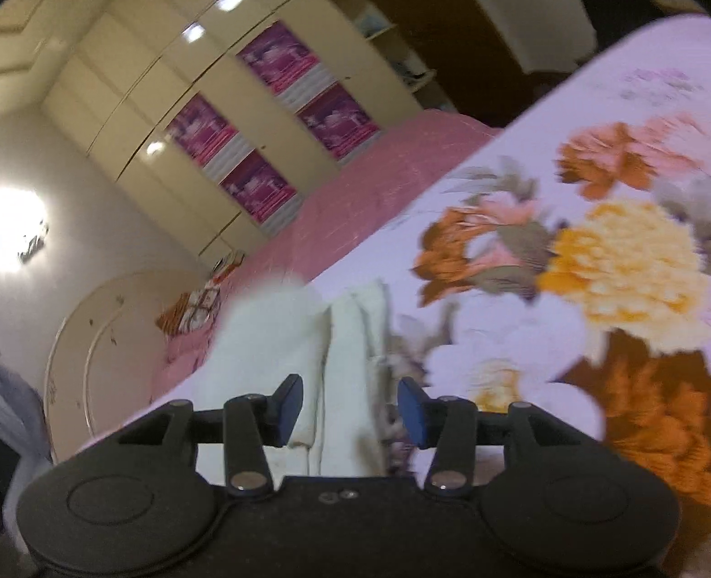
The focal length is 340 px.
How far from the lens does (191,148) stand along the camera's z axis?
2.12m

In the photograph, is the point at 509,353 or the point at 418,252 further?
the point at 418,252

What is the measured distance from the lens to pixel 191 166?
2188 millimetres

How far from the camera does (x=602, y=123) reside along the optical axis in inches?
9.66

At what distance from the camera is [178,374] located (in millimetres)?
1453

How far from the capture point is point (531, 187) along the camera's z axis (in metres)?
0.26

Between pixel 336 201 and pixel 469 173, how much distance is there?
49.08 inches

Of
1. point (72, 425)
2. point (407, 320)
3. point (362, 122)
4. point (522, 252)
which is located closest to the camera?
point (522, 252)

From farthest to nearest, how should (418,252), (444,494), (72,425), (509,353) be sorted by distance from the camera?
(72,425), (418,252), (509,353), (444,494)

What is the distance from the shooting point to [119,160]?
203.2cm

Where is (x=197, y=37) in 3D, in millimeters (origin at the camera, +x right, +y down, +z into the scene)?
(-1067, -1748, 1668)

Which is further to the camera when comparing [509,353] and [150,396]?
[150,396]

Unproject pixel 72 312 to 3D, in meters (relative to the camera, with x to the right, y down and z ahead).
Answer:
(-1.461, 0.093, 1.304)

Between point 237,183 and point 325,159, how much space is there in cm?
66.5

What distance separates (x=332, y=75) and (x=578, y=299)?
2372 mm

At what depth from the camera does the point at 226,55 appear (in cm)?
179.6

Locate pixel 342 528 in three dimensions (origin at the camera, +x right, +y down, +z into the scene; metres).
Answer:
(-0.002, 0.039, 0.045)

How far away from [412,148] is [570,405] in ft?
4.62

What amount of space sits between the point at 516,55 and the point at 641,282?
10.745 ft

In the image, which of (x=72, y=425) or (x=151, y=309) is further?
(x=151, y=309)

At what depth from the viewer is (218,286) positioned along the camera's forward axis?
2063 millimetres

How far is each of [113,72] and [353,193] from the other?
2.15 metres

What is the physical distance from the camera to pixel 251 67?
1883 mm
